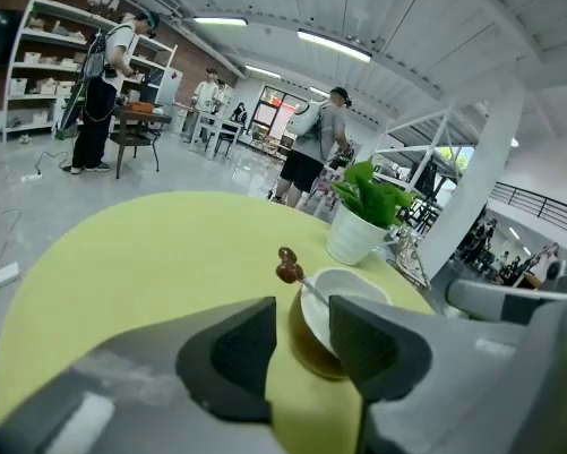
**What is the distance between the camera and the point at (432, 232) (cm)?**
It's roughly 128.0 cm from the lens.

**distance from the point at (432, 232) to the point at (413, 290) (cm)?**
About 148.6 cm.

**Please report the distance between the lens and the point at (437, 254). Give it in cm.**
Looks like 121.8 cm.

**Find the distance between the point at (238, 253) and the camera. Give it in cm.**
Maybe 25.8 cm.

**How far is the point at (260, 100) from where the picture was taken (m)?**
Looks like 3.647 m.

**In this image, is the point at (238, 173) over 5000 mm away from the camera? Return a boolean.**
false

